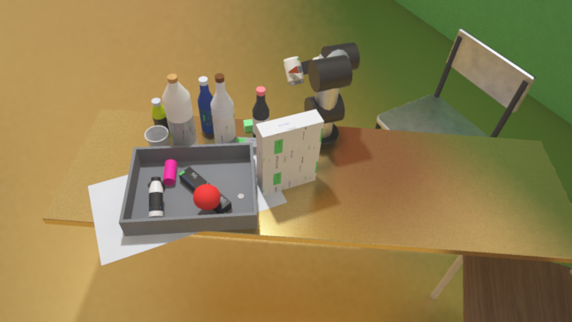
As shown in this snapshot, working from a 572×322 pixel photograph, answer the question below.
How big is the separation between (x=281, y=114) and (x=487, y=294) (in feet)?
5.481

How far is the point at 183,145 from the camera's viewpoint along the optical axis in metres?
1.404

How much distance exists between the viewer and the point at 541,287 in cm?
151.3

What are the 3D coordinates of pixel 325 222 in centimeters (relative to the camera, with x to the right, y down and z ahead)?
(12.5, 19.6, 131.3)

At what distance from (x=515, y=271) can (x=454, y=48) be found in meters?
1.057

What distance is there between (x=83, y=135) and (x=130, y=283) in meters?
1.085

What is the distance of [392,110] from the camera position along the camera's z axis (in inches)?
83.86

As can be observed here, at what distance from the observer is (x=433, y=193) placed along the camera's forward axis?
1410 mm

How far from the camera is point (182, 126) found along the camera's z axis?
1.375 m

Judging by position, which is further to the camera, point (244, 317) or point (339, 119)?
point (244, 317)

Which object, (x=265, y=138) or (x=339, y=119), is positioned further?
(x=339, y=119)

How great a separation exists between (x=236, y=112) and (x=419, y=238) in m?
1.731

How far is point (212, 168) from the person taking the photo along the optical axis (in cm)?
143.8

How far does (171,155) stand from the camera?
4.672 ft

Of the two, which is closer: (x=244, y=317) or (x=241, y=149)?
(x=241, y=149)

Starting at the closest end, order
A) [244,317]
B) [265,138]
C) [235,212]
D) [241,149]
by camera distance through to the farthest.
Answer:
1. [265,138]
2. [235,212]
3. [241,149]
4. [244,317]

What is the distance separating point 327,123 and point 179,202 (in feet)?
1.890

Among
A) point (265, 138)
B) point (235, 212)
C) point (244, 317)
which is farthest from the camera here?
point (244, 317)

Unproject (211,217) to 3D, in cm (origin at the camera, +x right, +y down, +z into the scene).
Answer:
(-22.0, 16.7, 122.0)

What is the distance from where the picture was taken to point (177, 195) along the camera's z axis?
135.4 centimetres

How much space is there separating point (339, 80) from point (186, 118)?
512 millimetres

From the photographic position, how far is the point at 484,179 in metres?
1.460

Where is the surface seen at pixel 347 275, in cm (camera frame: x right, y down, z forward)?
(30.0, 55.4, 201.0)
